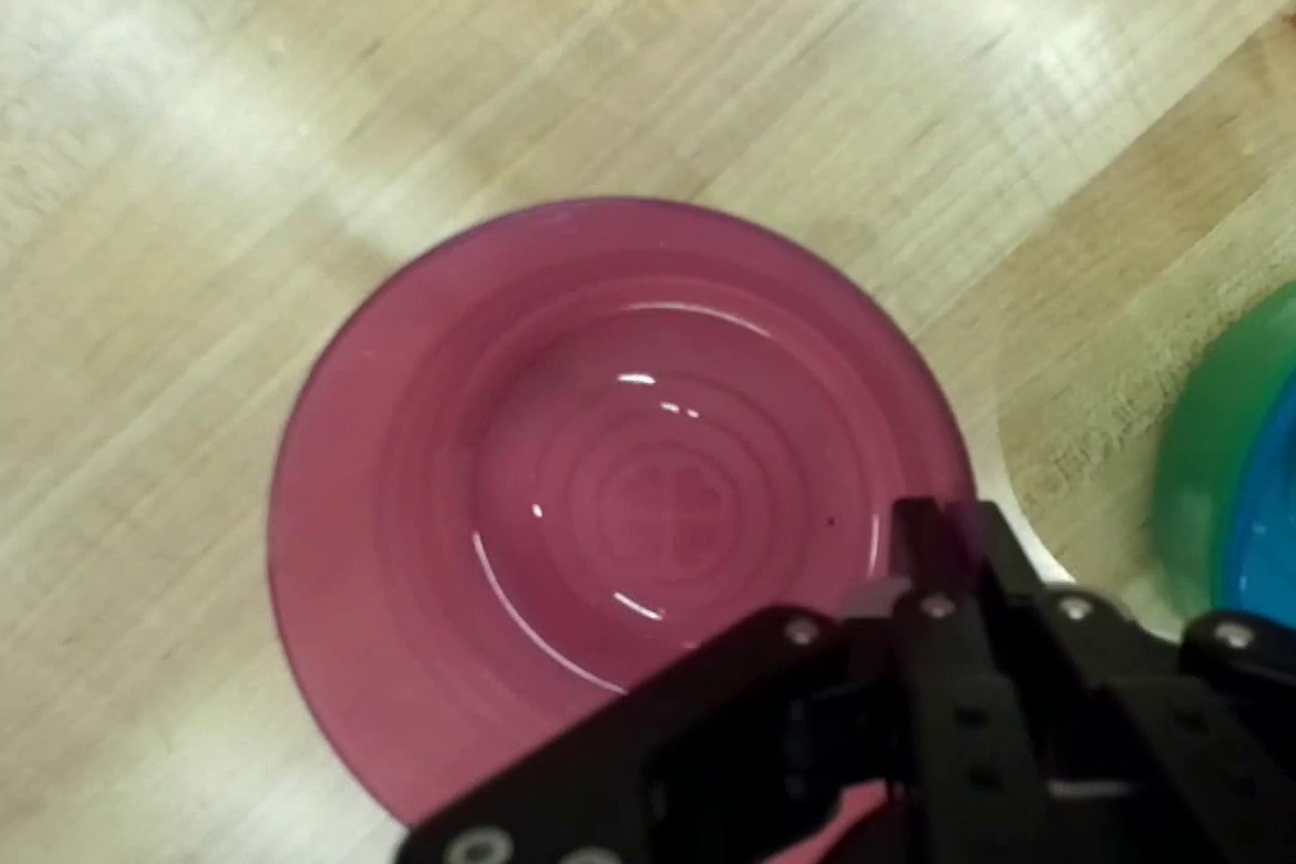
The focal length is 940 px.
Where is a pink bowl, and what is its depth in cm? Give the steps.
Location: (620, 415)
Endpoints: (275, 609), (877, 306)
Apparent span = sqrt((877 - 275)^2 + (609 - 306)^2) = 674 px
True span: about 13.8 cm
Distance = focal length * true span / apparent span = 940 * 13.8 / 674 = 19.2 cm
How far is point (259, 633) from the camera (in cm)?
20.1
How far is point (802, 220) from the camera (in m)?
0.191
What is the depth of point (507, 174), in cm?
18.4
